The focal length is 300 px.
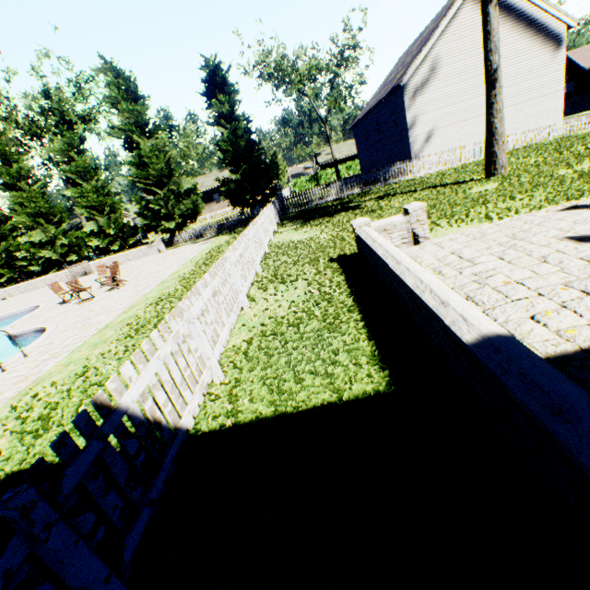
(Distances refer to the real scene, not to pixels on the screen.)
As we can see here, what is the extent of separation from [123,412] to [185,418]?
0.98m

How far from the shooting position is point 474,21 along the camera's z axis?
60.2ft

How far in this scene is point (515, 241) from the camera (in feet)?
19.8

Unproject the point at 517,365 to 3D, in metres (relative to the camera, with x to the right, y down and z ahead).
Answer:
(1.55, 0.49, 2.06)

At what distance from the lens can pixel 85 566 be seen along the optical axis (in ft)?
6.08

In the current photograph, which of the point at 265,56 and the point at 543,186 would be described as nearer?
the point at 543,186

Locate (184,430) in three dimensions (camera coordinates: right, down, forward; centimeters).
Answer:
(-124, 152, 333)

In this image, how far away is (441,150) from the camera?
21078 millimetres

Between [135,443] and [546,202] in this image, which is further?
[546,202]

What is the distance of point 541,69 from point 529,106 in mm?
2063

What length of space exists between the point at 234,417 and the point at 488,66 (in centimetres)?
1520

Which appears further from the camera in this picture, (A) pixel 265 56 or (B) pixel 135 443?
(A) pixel 265 56

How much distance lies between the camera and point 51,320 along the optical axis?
11.9 meters

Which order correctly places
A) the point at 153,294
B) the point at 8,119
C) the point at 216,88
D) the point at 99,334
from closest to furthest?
the point at 99,334, the point at 153,294, the point at 216,88, the point at 8,119

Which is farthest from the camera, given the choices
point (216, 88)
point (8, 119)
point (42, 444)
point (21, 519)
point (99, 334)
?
point (8, 119)

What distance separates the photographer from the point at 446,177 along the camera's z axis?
643 inches

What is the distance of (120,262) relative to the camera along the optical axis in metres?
23.4

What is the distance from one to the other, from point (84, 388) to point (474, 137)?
25884mm

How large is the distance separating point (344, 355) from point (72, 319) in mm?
11304

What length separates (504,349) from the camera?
221 centimetres

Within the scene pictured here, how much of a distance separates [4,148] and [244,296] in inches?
1141

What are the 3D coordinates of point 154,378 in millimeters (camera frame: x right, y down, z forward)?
(-1484, 880, 3113)

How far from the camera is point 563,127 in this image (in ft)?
61.5
